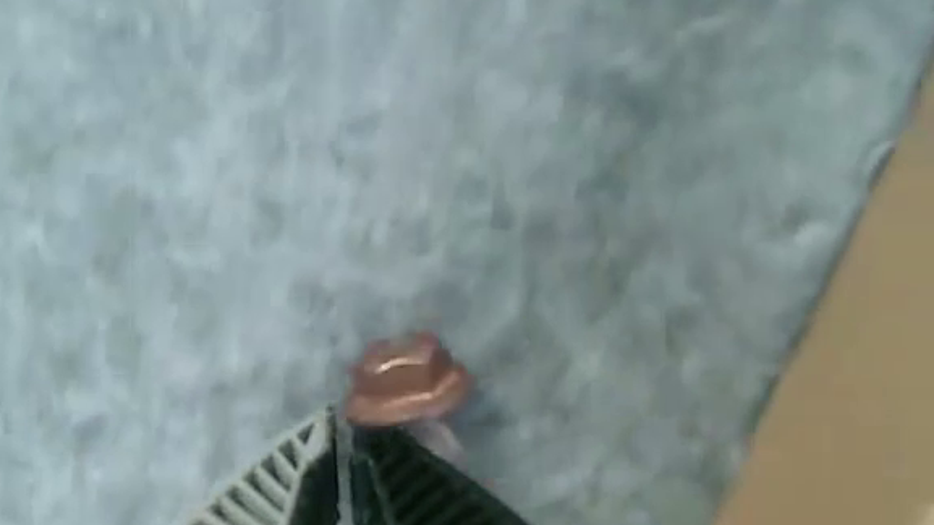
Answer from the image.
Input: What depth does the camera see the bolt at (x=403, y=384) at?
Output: 10.5 cm
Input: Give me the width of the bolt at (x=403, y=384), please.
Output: 1.8 cm
